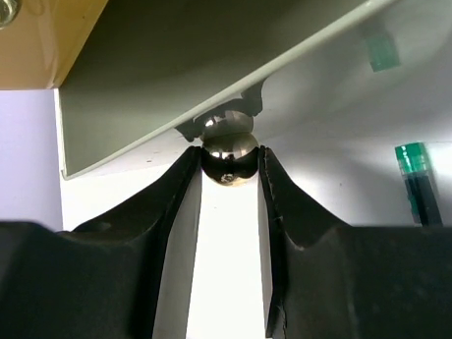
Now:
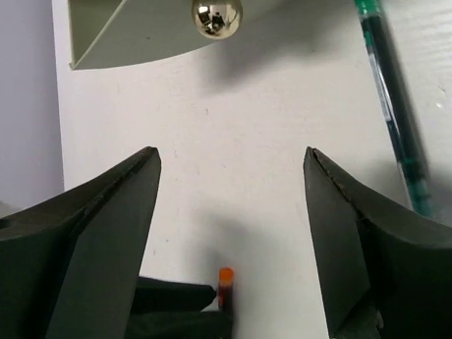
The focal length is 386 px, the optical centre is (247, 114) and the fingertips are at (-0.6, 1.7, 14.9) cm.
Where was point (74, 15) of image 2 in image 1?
[66, 125]
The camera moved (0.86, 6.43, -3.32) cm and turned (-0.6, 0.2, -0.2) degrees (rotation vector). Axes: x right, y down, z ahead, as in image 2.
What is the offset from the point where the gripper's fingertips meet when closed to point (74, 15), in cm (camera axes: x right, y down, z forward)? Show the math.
Match in image 1: (66, 125)
Lens distortion: small
With the camera's turn undone = (66, 125) rotated by (0.6, -0.2, 0.2) degrees = (64, 120)
Disparity in y = 120 − 15 = 105 px
Pixels from centre = 120 − 114 = 6 px
Depth = (focal length × move down − pixels from centre × move ahead) / disparity = (386 × 6.43 − 6 × (-3.32)) / 105 = (2481.98 − (-19.92)) / 105 = 2501.9 / 105 = 23.8 cm
Right of the camera ≈ -10.8 cm
Down from the camera ≈ -6.2 cm
Offset = (right, down, depth) − fingertips = (-10.8, -6.2, 23.8) − (-0.6, 1.7, 14.9) = (-10.2, -7.9, 8.9) cm
Is that point where the fingertips would close? no
